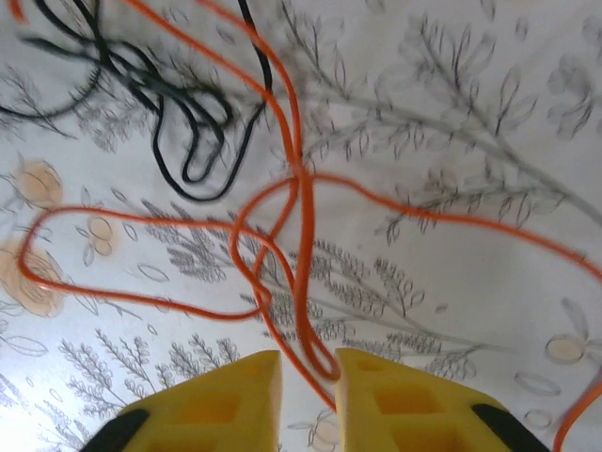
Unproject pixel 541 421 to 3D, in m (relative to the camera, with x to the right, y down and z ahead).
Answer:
(0.065, 0.053, 0.099)

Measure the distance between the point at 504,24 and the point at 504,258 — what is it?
5.3 cm

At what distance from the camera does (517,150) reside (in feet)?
0.27

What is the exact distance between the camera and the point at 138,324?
0.417 ft

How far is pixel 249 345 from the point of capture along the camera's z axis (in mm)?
117

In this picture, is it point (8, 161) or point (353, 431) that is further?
point (8, 161)

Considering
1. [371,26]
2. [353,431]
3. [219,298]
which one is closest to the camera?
[353,431]

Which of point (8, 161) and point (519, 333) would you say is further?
point (8, 161)

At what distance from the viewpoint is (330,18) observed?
0.283 feet

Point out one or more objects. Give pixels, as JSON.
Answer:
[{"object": "red cable", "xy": [303, 236]}]

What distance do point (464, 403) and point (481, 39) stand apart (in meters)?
0.07

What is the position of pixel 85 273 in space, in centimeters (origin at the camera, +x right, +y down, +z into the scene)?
(-7.6, 1.7, 12.7)

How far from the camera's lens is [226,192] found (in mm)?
105

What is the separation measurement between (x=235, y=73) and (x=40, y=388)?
0.15 m

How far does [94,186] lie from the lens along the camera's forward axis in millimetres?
116

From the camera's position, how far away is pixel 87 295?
0.426 feet

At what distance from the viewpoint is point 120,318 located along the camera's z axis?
129 mm

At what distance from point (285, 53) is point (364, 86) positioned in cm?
2.1
